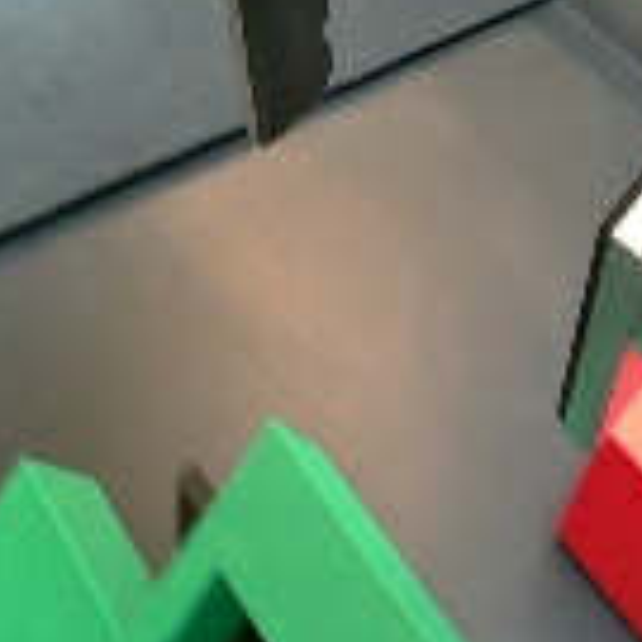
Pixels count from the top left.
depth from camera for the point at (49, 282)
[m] 0.321 meters
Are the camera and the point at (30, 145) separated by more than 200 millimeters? Yep
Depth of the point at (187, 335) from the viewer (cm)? 31.8 centimeters
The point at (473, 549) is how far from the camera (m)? 0.279 meters
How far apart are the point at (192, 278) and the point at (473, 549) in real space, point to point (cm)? 15.1 centimeters
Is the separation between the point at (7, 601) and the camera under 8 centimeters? Nope
